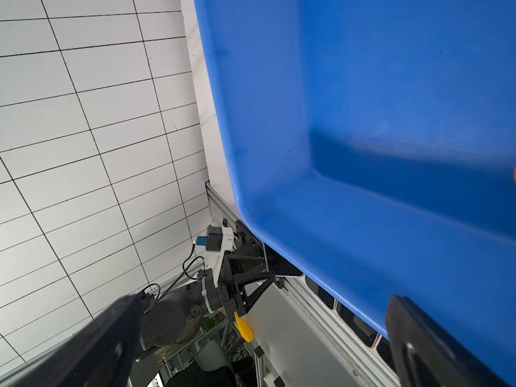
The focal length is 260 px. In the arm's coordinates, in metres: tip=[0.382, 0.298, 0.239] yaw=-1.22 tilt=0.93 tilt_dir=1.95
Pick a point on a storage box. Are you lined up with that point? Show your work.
Storage box: at (402, 74)
Where the gripper would land if lowered vertically: (480, 154)
Error right in the picture: about -0.077 m
Error up in the picture: about 0.047 m
Picture right, in the arm's axes = (cos(yaw), sin(yaw)) = (cos(-1.22), sin(-1.22)) = (0.344, -0.939)
Picture up, in the arm's axes = (-sin(yaw), cos(yaw)) = (0.939, 0.344)
Move = error right * picture right + error up * picture up = -0.077 * (0.344, -0.939) + 0.047 * (0.939, 0.344) = (0.018, 0.088) m
Target = tip + move = (0.382, 0.298) + (0.018, 0.088) = (0.400, 0.386) m
Length of the move = sqrt(0.018^2 + 0.088^2) = 0.090 m
Lined up (within 0.02 m)? 0.090 >= 0.02, so no
